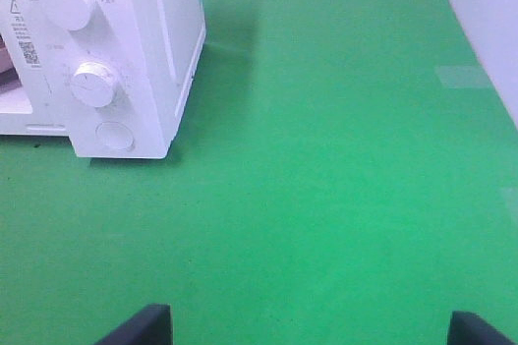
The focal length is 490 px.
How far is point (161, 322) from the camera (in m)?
0.11
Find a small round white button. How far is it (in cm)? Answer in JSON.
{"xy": [94, 82], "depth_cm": 43.0}
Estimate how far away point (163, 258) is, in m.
0.45
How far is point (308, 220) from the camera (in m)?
0.49
